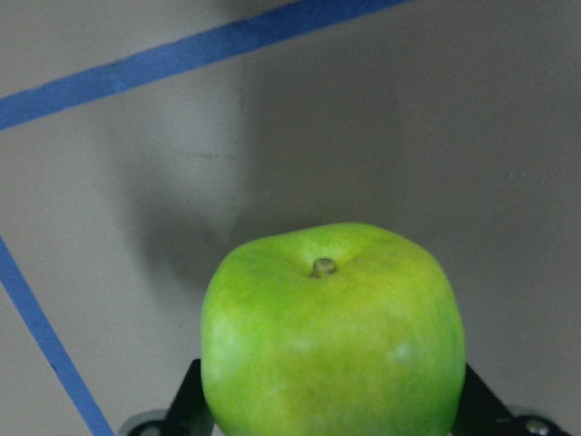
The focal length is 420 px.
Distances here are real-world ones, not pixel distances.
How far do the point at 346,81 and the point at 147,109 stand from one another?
6.8 cm

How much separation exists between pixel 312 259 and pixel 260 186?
0.117 feet

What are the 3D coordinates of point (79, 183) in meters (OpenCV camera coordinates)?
(-0.077, -0.013, 0.152)

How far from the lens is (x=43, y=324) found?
0.171 metres

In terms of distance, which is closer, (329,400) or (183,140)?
(329,400)

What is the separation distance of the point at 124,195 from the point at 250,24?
0.244ft

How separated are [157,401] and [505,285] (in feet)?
0.517

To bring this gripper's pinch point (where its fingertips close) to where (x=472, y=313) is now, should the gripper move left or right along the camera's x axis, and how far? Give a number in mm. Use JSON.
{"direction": "right", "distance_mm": 63}

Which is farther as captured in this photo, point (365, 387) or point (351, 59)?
point (351, 59)

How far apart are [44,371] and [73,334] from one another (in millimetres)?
24

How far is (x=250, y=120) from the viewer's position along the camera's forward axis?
5.77 inches

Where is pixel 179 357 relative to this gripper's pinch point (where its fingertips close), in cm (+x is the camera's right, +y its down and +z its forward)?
(-6.1, 0.1, 1.9)

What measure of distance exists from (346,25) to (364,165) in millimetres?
47

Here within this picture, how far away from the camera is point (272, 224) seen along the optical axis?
16.0 cm

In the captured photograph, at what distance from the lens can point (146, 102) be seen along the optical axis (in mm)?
143

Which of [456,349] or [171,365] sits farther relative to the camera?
[171,365]

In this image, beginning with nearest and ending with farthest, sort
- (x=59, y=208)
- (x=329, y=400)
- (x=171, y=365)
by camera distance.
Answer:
(x=329, y=400), (x=59, y=208), (x=171, y=365)

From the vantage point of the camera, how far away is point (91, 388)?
0.184m

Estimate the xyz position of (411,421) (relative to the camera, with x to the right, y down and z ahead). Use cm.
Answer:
(3.2, 5.4, 11.2)

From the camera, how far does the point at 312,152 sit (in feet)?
0.496

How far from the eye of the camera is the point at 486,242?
166 mm

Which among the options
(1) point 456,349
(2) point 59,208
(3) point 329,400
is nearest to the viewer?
(3) point 329,400

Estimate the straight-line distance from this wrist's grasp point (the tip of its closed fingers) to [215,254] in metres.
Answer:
0.061

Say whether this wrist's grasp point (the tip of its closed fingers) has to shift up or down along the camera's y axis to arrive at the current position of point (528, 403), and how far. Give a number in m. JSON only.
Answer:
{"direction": "down", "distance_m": 0.028}

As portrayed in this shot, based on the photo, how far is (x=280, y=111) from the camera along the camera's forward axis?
5.74 inches

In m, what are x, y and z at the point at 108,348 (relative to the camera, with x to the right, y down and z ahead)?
(-0.077, 0.054, 0.177)

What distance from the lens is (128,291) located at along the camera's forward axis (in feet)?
0.551
